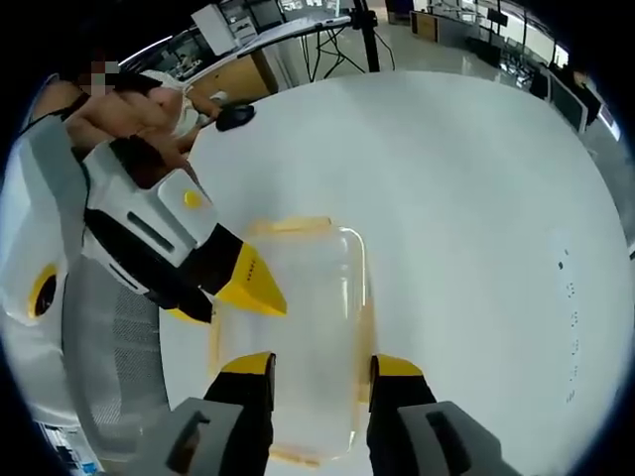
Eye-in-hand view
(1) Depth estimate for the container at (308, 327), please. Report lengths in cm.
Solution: 19.5 cm
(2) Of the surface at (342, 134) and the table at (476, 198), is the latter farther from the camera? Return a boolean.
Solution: False
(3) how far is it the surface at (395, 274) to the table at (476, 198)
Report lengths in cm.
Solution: 14.4 cm
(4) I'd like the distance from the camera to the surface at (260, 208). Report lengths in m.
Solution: 0.255 m
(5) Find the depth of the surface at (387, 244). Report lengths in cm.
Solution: 20.2 cm
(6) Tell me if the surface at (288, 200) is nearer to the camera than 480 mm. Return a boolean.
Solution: True
